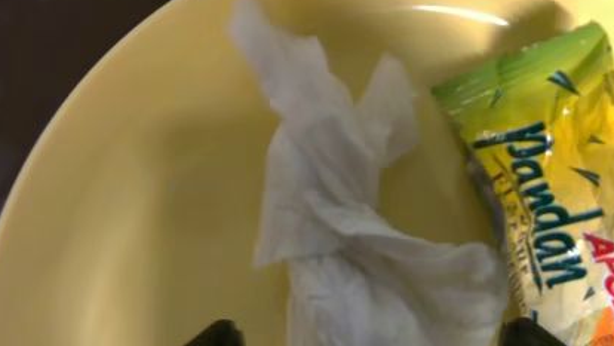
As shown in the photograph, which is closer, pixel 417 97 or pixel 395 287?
pixel 395 287

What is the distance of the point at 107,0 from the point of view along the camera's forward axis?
128mm

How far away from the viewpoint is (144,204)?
118 mm

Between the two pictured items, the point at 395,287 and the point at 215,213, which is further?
the point at 215,213

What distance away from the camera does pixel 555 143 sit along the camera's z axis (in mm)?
105

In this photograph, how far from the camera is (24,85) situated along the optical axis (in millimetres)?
127

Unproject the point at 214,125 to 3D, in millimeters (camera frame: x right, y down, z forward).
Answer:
(-22, -11, 121)

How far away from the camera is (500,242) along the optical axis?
10.9 cm

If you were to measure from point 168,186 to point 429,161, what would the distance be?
63mm

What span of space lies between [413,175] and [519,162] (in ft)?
0.084

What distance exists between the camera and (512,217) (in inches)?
4.20

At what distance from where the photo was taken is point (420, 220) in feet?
0.384

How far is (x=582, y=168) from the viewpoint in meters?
0.103

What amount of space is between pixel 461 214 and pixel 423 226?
0.010 metres

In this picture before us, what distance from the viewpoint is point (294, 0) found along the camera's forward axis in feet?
0.366

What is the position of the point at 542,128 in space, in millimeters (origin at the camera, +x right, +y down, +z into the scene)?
(55, -10, 106)

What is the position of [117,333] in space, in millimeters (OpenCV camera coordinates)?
(-42, 36, 115)

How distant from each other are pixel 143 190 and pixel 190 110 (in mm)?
22

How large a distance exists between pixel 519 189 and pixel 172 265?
8.3cm

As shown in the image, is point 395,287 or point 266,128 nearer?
point 395,287

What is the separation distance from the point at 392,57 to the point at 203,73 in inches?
1.76
